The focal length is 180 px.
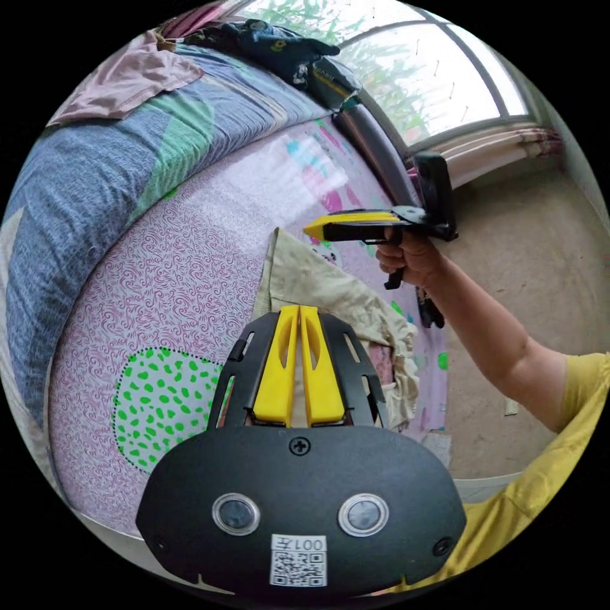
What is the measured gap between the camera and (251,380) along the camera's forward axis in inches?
2.89

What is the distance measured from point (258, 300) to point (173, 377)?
5.29 inches

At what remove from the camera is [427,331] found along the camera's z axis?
42.59 inches

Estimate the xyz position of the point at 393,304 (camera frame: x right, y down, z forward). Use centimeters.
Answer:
(30.8, -2.3, 59.6)

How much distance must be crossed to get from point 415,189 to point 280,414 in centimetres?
192.8

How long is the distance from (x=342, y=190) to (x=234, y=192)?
419 mm

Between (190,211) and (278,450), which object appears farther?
(190,211)

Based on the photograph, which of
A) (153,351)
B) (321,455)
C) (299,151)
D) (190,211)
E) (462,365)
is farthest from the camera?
(462,365)

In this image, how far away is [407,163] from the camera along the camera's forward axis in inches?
48.40

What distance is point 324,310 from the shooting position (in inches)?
11.68

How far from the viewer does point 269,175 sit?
0.929 feet

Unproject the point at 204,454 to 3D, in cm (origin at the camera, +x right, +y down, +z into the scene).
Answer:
(-3.3, 4.6, 4.0)

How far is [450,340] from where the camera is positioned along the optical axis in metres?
1.13

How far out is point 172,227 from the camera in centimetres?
15.6

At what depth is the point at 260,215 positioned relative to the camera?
25.3 centimetres

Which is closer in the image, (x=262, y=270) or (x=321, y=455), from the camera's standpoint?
(x=321, y=455)

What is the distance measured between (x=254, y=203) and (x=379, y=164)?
1.26 meters

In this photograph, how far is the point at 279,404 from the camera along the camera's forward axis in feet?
0.21

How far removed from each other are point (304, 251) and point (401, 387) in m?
0.47

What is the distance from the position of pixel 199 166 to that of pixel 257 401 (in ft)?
0.89

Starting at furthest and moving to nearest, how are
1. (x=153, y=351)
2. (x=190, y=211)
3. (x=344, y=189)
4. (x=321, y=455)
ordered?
1. (x=344, y=189)
2. (x=190, y=211)
3. (x=153, y=351)
4. (x=321, y=455)

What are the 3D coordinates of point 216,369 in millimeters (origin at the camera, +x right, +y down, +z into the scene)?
(-96, 63, 170)

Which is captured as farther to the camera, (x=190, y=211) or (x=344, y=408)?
(x=190, y=211)
